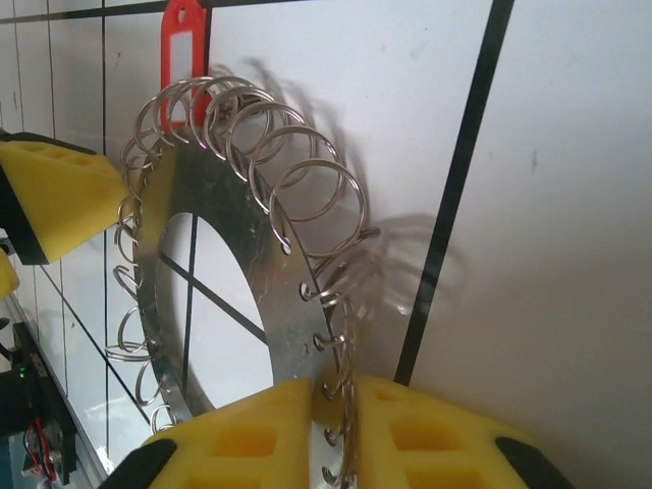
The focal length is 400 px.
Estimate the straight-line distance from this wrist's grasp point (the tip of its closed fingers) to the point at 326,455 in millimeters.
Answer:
19

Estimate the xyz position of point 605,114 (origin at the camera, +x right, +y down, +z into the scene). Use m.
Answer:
(0.043, -0.021, 0.061)

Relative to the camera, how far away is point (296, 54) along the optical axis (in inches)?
4.15

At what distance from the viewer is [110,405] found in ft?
0.860

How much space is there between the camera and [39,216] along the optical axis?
18.2 centimetres

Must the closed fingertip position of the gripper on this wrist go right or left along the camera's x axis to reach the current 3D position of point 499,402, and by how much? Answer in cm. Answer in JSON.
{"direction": "right", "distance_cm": 3.2}

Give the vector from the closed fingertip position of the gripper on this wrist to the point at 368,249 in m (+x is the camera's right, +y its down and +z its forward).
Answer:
(0.008, -0.034, 0.003)

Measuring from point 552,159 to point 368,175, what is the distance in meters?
0.039

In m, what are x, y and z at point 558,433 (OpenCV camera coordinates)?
(0.042, 0.033, 0.071)

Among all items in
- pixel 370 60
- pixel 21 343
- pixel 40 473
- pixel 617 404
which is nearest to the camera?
pixel 617 404

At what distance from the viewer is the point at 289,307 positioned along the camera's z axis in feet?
0.342

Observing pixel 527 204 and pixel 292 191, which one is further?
pixel 292 191

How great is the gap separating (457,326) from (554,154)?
37 mm

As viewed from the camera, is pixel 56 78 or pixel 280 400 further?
pixel 56 78

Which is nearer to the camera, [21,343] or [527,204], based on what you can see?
[527,204]

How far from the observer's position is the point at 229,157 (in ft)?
0.373

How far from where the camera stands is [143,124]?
0.170 meters

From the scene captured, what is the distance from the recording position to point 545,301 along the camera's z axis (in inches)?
2.76

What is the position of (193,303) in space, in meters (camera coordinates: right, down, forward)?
(-0.054, 0.022, 0.163)

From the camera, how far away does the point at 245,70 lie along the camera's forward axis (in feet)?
0.398

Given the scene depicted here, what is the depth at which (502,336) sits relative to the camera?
76mm

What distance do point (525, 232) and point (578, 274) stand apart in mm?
11

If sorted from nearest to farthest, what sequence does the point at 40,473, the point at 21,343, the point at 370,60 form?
the point at 370,60
the point at 40,473
the point at 21,343

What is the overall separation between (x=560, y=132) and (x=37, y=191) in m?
0.201

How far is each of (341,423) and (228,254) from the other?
7.0 cm

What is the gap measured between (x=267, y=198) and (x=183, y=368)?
108mm

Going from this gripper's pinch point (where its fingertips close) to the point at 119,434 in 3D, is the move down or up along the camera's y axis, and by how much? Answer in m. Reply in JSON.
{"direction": "down", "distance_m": 0.085}
